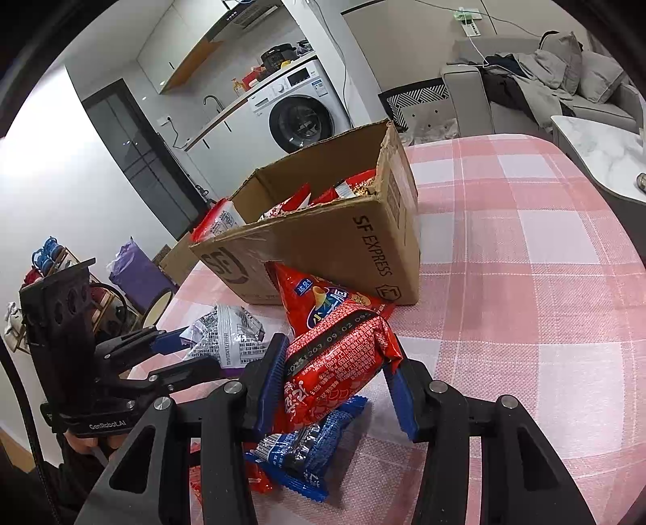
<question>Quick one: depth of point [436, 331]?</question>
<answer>~17.6 centimeters.</answer>
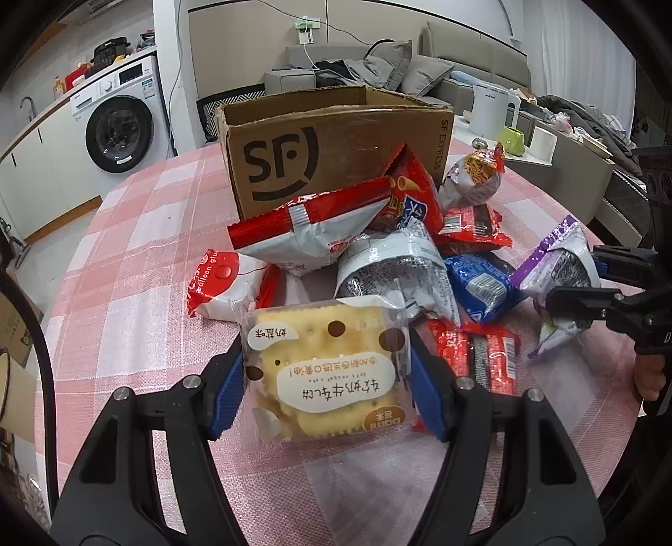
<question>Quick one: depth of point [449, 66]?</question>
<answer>~161.3 centimeters.</answer>
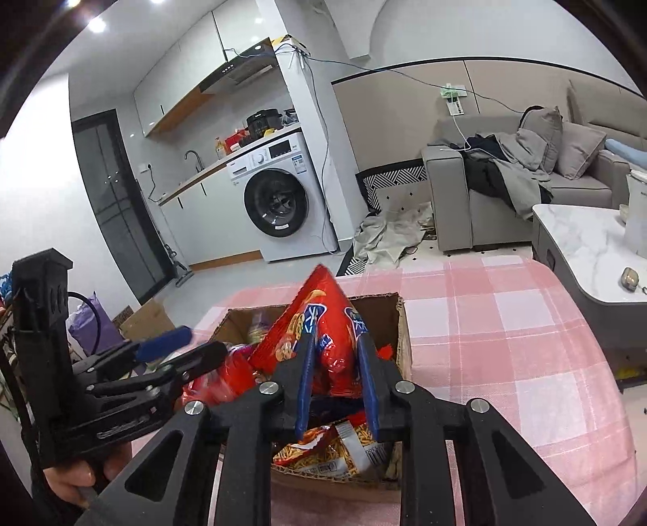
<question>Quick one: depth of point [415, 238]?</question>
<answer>~162.9 centimeters.</answer>
